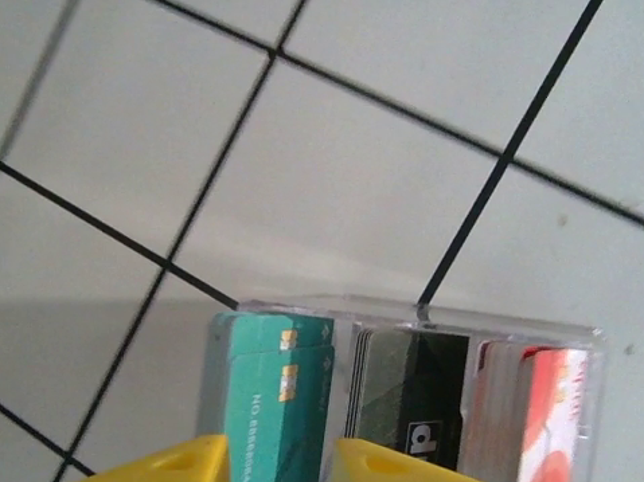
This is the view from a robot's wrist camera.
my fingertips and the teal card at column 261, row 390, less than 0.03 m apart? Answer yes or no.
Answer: No
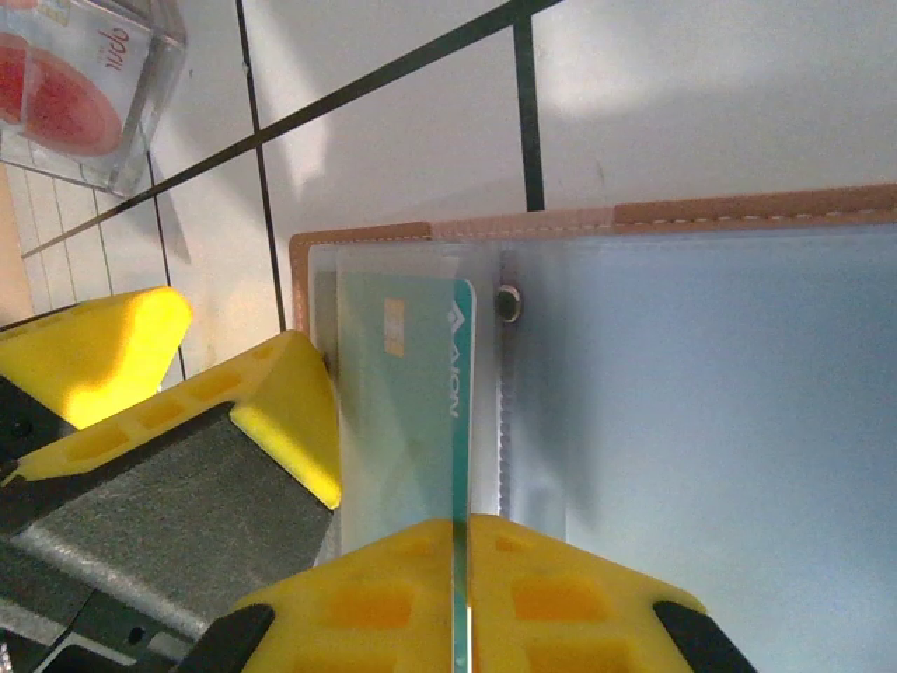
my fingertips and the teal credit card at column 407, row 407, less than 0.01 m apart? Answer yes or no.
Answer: No
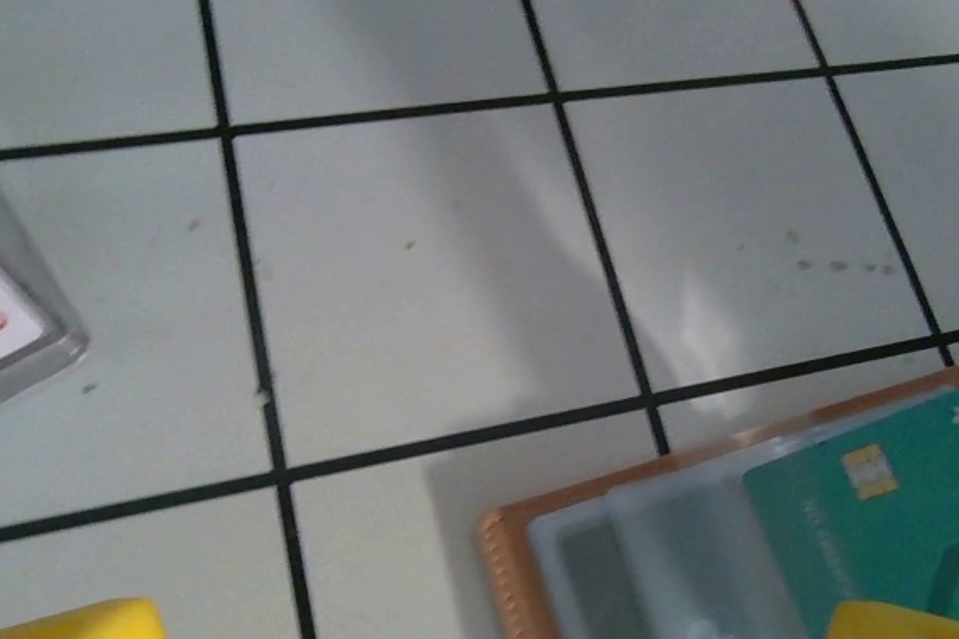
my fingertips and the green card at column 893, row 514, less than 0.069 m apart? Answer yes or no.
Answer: No
